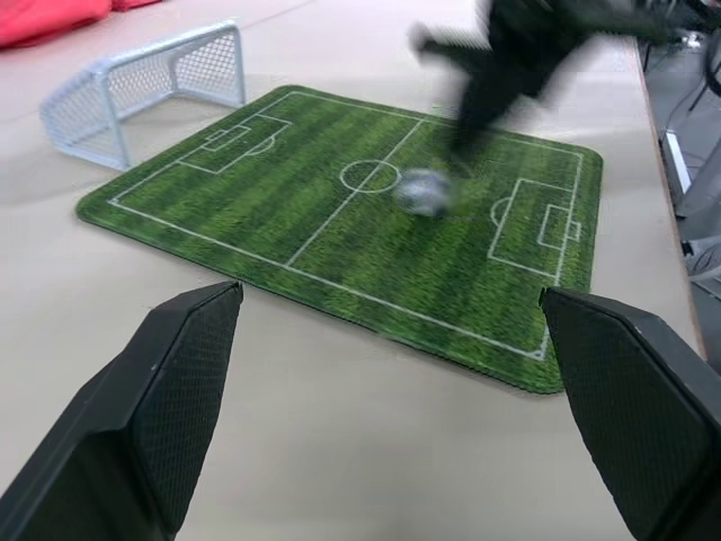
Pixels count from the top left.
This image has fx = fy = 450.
Give the depth of the spot at pixel 55,272 relative to the camera. (Unit: cm) Reply in plain English.
=> The photo places the spot at pixel 55,272 at a depth of 18.3 cm.
does the soccer ball at 421,192 exceed 10 cm in distance from the camera
=> yes
In terms of depth, which comes first from the camera: the spot at pixel 604,248 or the spot at pixel 190,160? Reply in plain English.
=> Depth-wise, of the spot at pixel 604,248 and the spot at pixel 190,160, the nearer is the spot at pixel 604,248.
Depth to the spot at pixel 41,53, please. (Unit: cm) Reply in plain English.
=> The distance between the lens and the spot at pixel 41,53 is 40.5 cm.
Is it more than 30 cm from the camera to the spot at pixel 580,269?
=> no
